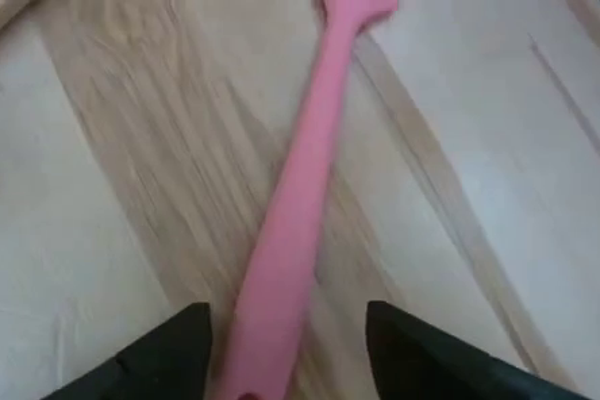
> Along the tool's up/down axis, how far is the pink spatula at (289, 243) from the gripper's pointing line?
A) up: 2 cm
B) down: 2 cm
A
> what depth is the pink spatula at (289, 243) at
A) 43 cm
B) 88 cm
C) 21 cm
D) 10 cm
D
